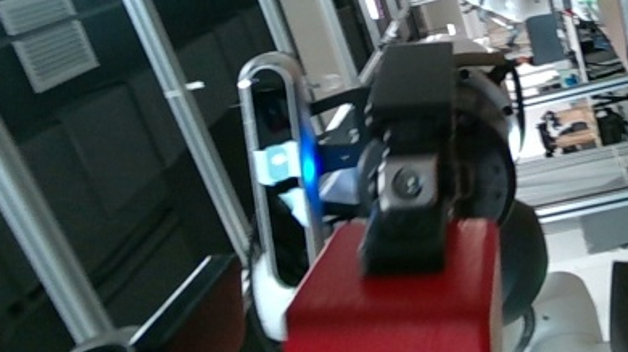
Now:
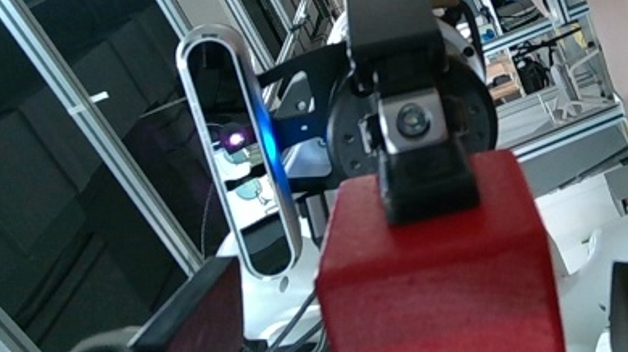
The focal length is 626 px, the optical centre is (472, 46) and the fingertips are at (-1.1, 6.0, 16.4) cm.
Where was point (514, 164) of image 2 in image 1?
[491, 237]
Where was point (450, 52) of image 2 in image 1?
[481, 113]
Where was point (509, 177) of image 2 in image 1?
[479, 250]
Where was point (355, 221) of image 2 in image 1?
[333, 265]
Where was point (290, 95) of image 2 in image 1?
[343, 123]
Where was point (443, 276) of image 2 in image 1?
[395, 332]
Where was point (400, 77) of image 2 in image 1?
[407, 140]
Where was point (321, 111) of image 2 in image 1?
[360, 145]
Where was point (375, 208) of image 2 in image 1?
[354, 257]
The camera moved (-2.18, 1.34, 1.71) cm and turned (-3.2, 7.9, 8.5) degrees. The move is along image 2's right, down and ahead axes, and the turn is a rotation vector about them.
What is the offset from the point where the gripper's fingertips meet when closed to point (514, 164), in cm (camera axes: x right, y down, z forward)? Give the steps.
Match in image 1: (491, 237)
Lens distortion: small
With the camera's turn undone = (491, 237) rotated by (3.2, -7.9, -8.5) degrees = (430, 201)
Shift in x = 430 - 514 = -84 px
Pixels from centre = 430 - 472 = -42 px
Depth = (focal length × move right - pixels from centre × move ahead) / shift = (626 × (-2.18) - (-42) × 1.71) / (-84) = (-1364.68 - (-71.82)) / (-84) = -1292.86 / (-84) = 15.4 cm
Right of the camera = (x - centre x) × depth / focal length = (514 - 472) × 15.4 / 626 = 1.0 cm
Down from the camera = (y - centre y) × depth / focal length = (164 - 46) × 15.4 / 626 = 2.9 cm
Offset = (right, down, depth) - fingertips = (1.0, 2.9, 15.4) - (-1.1, 6.0, 16.4) = (2.1, -3.1, -1.0) cm
Between the fingers? no
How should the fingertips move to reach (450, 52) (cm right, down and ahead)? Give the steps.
Match in image 1: (481, 113)
Lens distortion: small
With the camera's turn undone = (481, 113) rotated by (3.2, -7.9, -8.5) degrees = (402, 83)
Shift in x = 402 - 450 = -48 px
Pixels from centre = 402 - 472 = -70 px
Depth = (focal length × move right - pixels from centre × move ahead) / shift = (626 × (-2.18) - (-70) × 1.71) / (-48) = (-1364.68 - (-119.7)) / (-48) = -1244.98 / (-48) = 25.9 cm
Right of the camera = (x - centre x) × depth / focal length = (450 - 472) × 25.9 / 626 = -0.9 cm
Down from the camera = (y - centre y) × depth / focal length = (52 - 46) × 25.9 / 626 = 0.2 cm
Offset = (right, down, depth) - fingertips = (-0.9, 0.2, 25.9) - (-1.1, 6.0, 16.4) = (0.2, -5.8, 9.5) cm
Between the fingers? no
